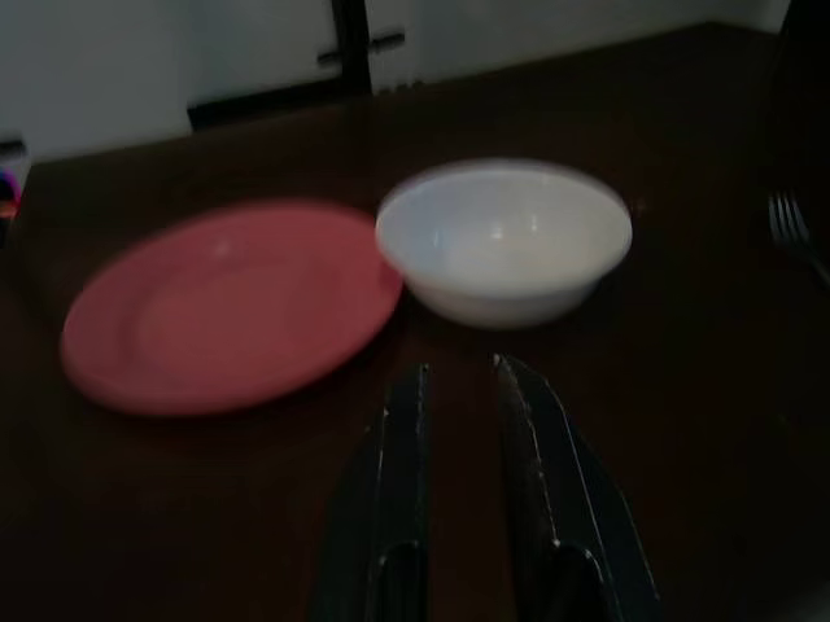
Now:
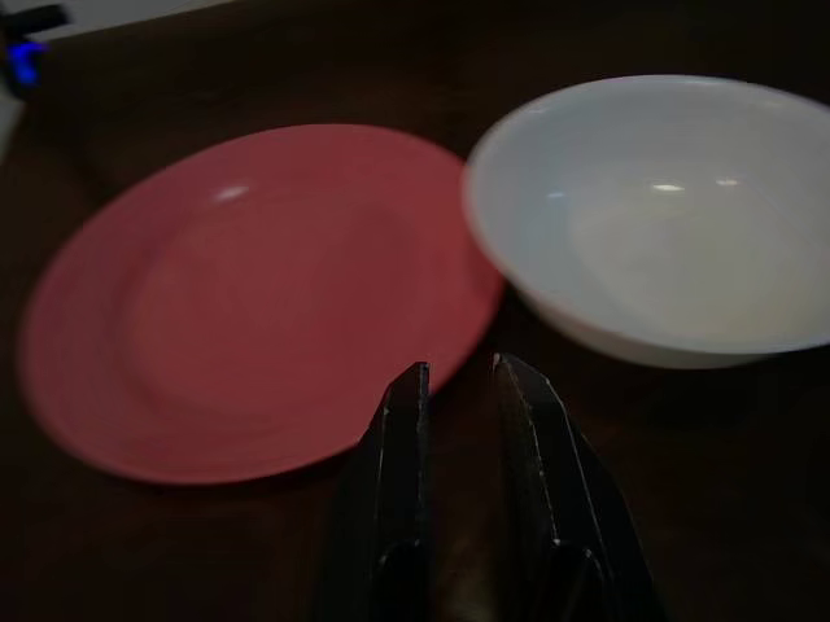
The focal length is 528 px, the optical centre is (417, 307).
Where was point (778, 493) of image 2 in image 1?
[529, 341]
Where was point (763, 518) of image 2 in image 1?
[521, 351]
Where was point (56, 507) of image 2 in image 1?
[110, 401]
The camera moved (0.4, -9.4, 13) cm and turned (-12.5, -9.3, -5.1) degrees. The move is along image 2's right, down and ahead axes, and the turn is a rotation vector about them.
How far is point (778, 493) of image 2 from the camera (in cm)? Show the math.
Match in image 1: (529, 341)
Lens distortion: small
Without the rotation = (529, 341) rotated by (12.5, 9.3, 5.1) degrees = (626, 238)
Parallax in y = 238 − 493 = -255 px
Pixels from centre = 238 − 307 = -69 px
Depth = (focal length × move down − pixels from centre × move ahead) ÷ parallax = (528 × (-9.4) − (-69) × 13) ÷ (-255) = (-4963.2 − (-897)) ÷ (-255) = -4066.2 ÷ (-255) = 15.9 cm
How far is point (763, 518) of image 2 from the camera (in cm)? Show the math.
Match in image 1: (521, 351)
Lens distortion: small
Without the rotation = (521, 351) rotated by (12.5, 9.3, 5.1) degrees = (615, 248)
Parallax in y = 248 − 518 = -270 px
Pixels from centre = 248 − 307 = -59 px
Depth = (focal length × move down − pixels from centre × move ahead) ÷ parallax = (528 × (-9.4) − (-59) × 13) ÷ (-270) = (-4963.2 − (-767)) ÷ (-270) = -4196.2 ÷ (-270) = 15.5 cm
